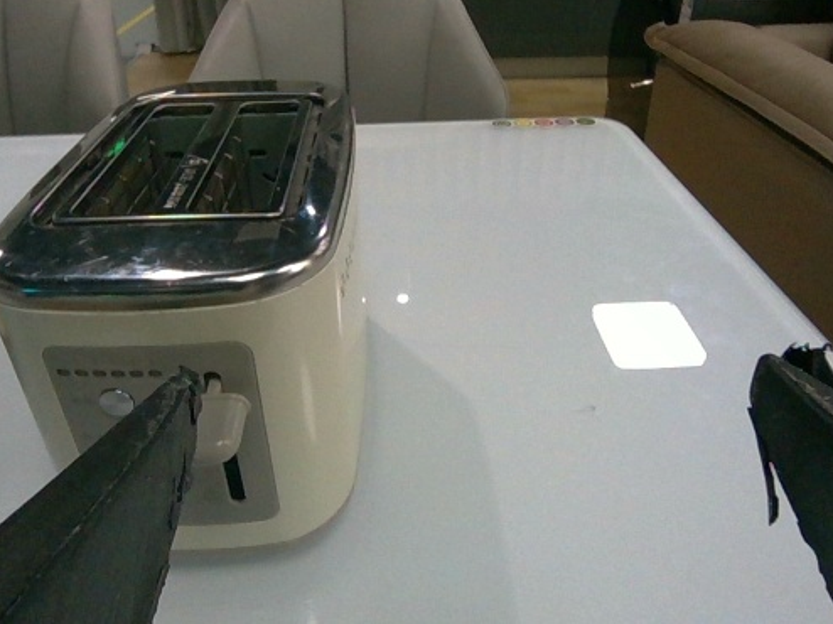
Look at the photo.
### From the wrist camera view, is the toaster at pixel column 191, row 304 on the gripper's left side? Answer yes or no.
yes

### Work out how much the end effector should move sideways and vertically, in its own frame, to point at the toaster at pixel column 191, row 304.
left by 8.5 centimetres / down by 8.2 centimetres

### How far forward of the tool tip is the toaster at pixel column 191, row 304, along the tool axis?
12.9 centimetres

